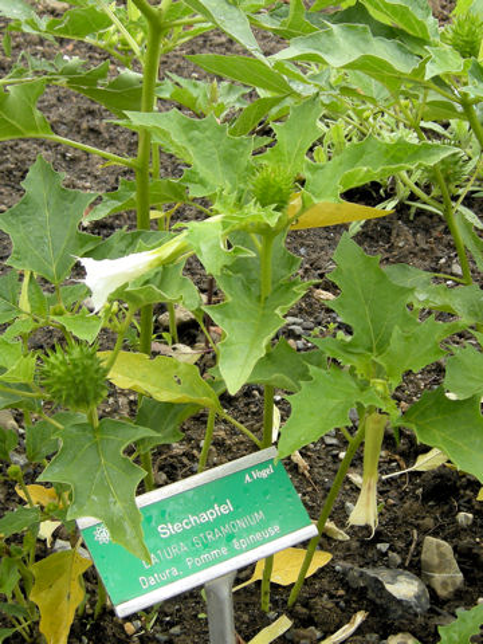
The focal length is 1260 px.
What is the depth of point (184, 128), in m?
0.832
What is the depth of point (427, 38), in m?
0.881
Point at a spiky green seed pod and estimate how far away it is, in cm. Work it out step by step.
Position in the image: (74, 376)
Opposite edges: (52, 350), (97, 404)
Span in the image = sqrt((97 - 52)^2 + (404 - 350)^2) = 70 px
Physical span: about 4.6 cm
Depth = focal length * physical span / span in the image = 1260 * 4.6 / 70 = 82.8 cm
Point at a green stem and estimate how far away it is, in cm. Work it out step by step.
Position in the image: (328, 509)
Opposite edges: (289, 605), (365, 416)
Span in the image = sqrt((365 - 289)^2 + (605 - 416)^2) = 204 px
Physical span: about 15.1 cm
Depth = focal length * physical span / span in the image = 1260 * 15.1 / 204 = 93.3 cm
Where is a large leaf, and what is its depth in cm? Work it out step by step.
Position in the image: (368, 165)
Opposite edges: (306, 183), (452, 148)
Span in the image = sqrt((452 - 306)^2 + (183 - 148)^2) = 150 px
Physical span: about 9.6 cm
Depth = focal length * physical span / span in the image = 1260 * 9.6 / 150 = 80.6 cm
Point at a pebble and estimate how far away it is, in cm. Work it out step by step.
Position in the image: (392, 589)
Opposite edges: (348, 572), (428, 605)
Span in the image = sqrt((428 - 348)^2 + (605 - 572)^2) = 87 px
Physical span: about 7.3 cm
Depth = focal length * physical span / span in the image = 1260 * 7.3 / 87 = 105.7 cm
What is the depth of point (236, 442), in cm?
127.4
